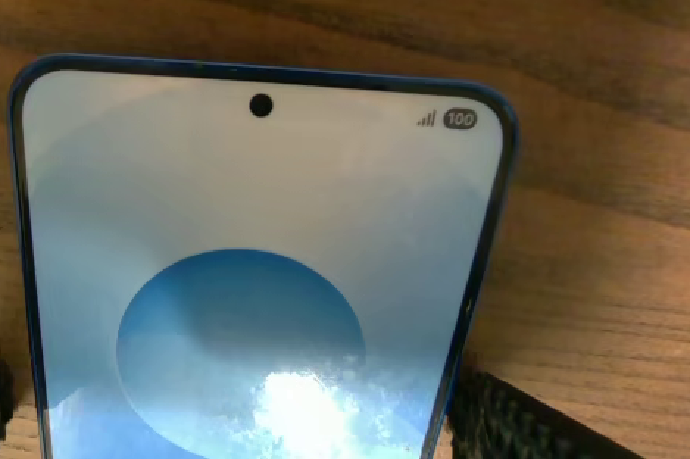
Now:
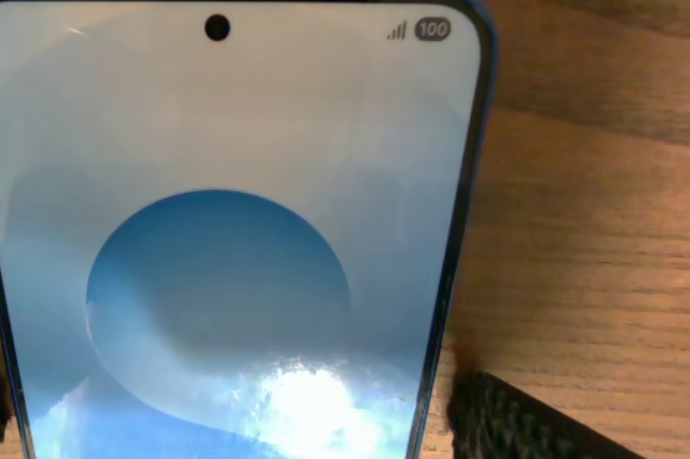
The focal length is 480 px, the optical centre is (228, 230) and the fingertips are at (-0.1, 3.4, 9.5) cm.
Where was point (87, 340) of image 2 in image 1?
[112, 364]
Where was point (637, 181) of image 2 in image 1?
[642, 258]
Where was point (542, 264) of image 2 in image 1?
[546, 327]
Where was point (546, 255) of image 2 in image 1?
[551, 320]
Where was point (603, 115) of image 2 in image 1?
[613, 197]
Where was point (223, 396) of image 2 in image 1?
[238, 436]
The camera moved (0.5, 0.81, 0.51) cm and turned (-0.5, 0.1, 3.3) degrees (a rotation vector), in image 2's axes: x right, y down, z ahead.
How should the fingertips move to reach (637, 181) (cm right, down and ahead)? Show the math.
Match in image 1: (642, 258)
Lens distortion: small
With the camera's turn undone = (642, 258) rotated by (0.5, -0.1, -3.3) degrees = (641, 230)
Shift in y = 230 - 181 = 49 px
Pixels from centre = 230 - 230 = 0 px
Depth = (focal length · move down - pixels from centre · move ahead) / shift = (480 · 0.81 - 0 · 0.51) / 49 = (388.8 - 0) / 49 = 388.8 / 49 = 7.9 cm
Right of the camera = (x - centre x) · depth / focal length = (637 - 228) · 7.9 / 480 = 6.7 cm
Down from the camera = (y - centre y) · depth / focal length = (181 - 230) · 7.9 / 480 = -0.8 cm
From the fingertips = (right, down, depth) - fingertips = (6.7, -0.8, 7.9) - (-0.1, 3.4, 9.5) = (6.8, -4.2, -1.6) cm
Between the fingers? no
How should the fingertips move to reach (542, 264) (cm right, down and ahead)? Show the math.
Match in image 1: (546, 327)
Lens distortion: small
With the camera's turn undone = (546, 327) rotated by (0.5, -0.1, -3.3) degrees = (549, 304)
Shift in y = 304 - 264 = 40 px
Pixels from centre = 304 - 230 = 74 px
Depth = (focal length · move down - pixels from centre · move ahead) / shift = (480 · 0.81 - 74 · 0.51) / 40 = (388.8 - 37.74) / 40 = 351.06 / 40 = 8.8 cm
Right of the camera = (x - centre x) · depth / focal length = (542 - 228) · 8.8 / 480 = 5.8 cm
Down from the camera = (y - centre y) · depth / focal length = (264 - 230) · 8.8 / 480 = 0.6 cm
From the fingertips = (right, down, depth) - fingertips = (5.8, 0.6, 8.8) - (-0.1, 3.4, 9.5) = (5.9, -2.8, -0.7) cm
Between the fingers? no
